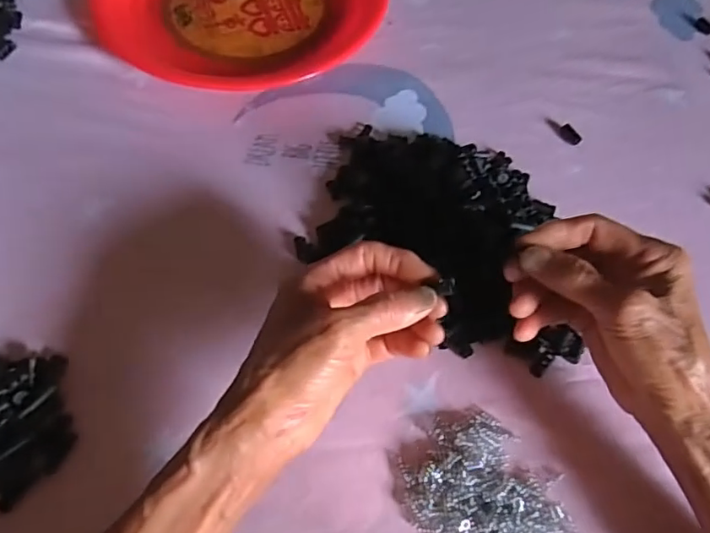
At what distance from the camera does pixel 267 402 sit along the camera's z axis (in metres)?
0.26

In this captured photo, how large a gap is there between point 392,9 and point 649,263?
1.196 feet

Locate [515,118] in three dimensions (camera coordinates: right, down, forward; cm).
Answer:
(13.9, -12.8, 47.6)

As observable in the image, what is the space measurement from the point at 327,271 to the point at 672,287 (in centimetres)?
18.1

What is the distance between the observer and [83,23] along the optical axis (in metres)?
0.52

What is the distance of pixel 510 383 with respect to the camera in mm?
363

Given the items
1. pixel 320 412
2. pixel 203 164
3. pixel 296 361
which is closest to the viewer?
pixel 296 361

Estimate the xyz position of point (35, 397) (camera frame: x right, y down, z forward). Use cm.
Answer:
(-19.0, 7.8, 34.5)

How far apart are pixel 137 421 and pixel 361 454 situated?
14.3 centimetres

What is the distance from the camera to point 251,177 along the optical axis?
0.44 metres

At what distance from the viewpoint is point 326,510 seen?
327 millimetres

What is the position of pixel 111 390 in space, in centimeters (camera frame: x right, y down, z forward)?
(-15.3, 7.8, 36.1)

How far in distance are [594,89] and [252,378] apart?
1.328ft

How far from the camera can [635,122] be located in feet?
1.56

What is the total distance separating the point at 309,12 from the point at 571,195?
11.69 inches

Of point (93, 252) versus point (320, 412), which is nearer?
point (320, 412)

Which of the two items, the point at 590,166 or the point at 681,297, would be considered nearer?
the point at 681,297

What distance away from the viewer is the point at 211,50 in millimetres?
503

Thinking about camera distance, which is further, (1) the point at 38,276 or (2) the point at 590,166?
(2) the point at 590,166

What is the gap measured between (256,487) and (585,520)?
192 millimetres

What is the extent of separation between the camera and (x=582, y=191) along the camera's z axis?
440 millimetres

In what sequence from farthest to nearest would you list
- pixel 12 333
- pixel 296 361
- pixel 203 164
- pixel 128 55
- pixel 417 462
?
pixel 128 55 > pixel 203 164 > pixel 12 333 > pixel 417 462 > pixel 296 361

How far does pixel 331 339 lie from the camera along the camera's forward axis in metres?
0.27
